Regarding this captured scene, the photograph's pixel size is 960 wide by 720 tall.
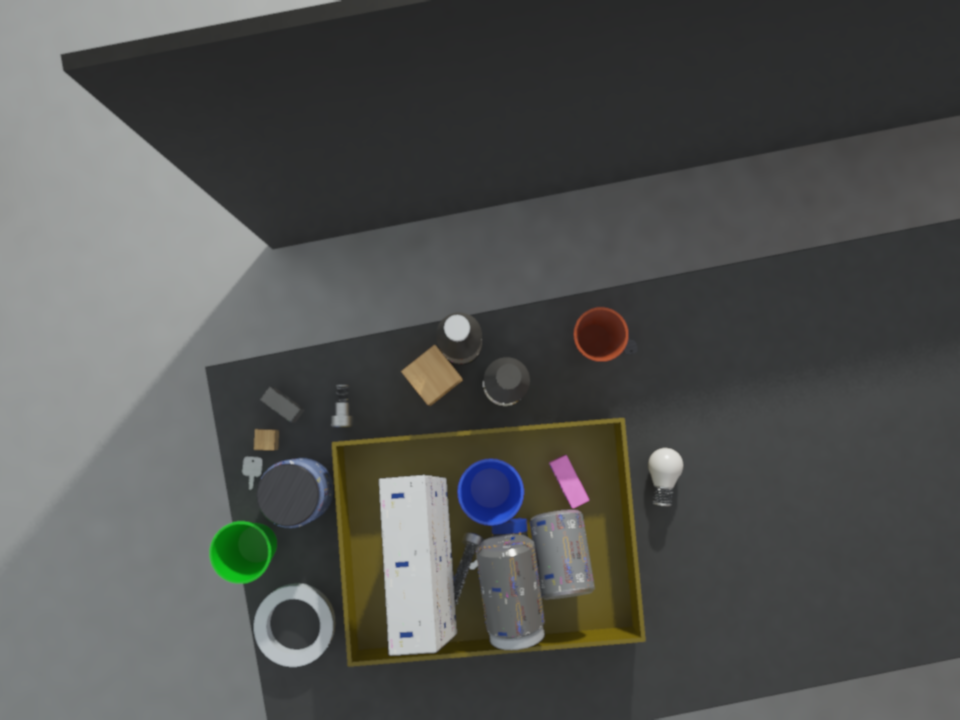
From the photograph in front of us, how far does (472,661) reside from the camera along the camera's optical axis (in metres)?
1.321

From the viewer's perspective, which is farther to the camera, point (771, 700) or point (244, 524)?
point (771, 700)

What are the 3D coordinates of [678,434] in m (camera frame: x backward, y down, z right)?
(-1.344, 0.107, 0.286)

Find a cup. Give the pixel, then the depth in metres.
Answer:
(490, 492), 1.331 metres

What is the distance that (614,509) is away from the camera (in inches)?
52.49

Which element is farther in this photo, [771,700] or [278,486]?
[771,700]

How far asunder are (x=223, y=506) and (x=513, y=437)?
982 mm

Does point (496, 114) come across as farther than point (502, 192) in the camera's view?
No

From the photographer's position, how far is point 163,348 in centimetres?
209.9

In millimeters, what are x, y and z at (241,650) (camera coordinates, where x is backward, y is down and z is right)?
(-2050, 638, -524)

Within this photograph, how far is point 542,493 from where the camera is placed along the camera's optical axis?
1.335 meters

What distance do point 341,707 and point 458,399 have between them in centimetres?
46.5

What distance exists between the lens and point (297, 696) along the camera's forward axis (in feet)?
4.325

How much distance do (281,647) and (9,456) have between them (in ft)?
3.622

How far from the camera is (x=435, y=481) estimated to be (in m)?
1.203

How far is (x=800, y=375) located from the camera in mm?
1350

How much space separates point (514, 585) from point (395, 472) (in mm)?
252

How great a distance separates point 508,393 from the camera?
46.39 inches

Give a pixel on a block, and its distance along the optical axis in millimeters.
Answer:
(282, 404), 1312 millimeters
